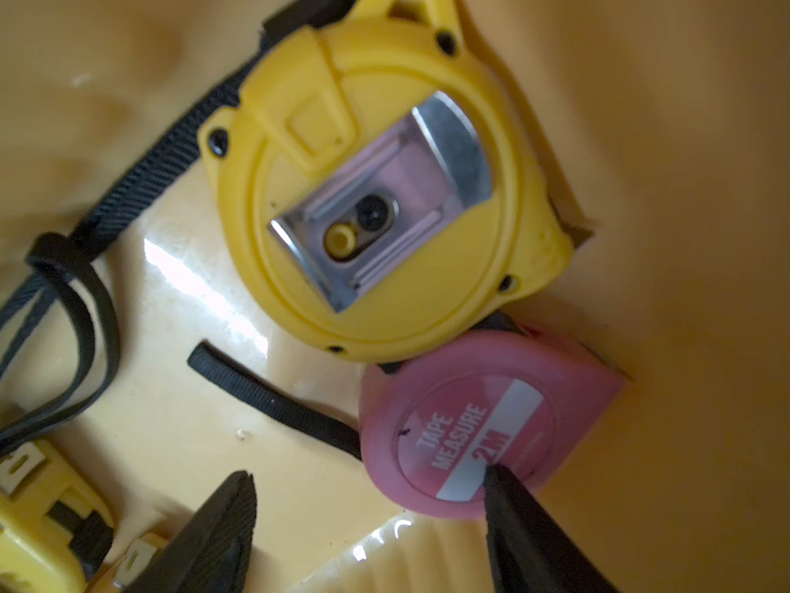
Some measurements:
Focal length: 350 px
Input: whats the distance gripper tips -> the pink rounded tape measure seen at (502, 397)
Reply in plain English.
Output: The gap between the jaw tips and the pink rounded tape measure seen at (502, 397) is about 1.8 inches.
